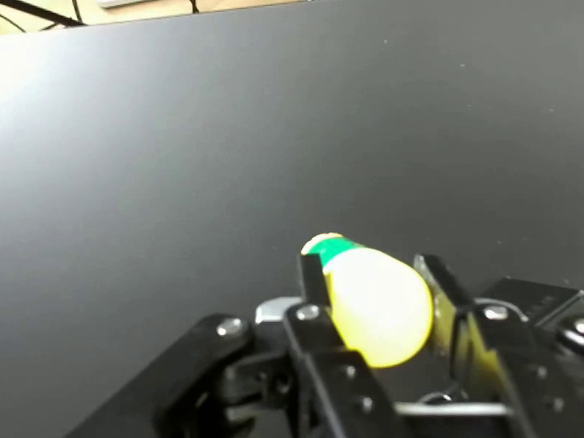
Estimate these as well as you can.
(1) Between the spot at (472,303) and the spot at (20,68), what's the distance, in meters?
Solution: 0.300
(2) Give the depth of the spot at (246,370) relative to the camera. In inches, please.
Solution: 4.5
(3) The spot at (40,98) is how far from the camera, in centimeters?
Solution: 32.2
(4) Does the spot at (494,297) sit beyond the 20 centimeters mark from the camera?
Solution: Yes
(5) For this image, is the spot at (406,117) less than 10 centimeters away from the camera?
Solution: No
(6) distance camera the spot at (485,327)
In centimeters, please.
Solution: 12.3
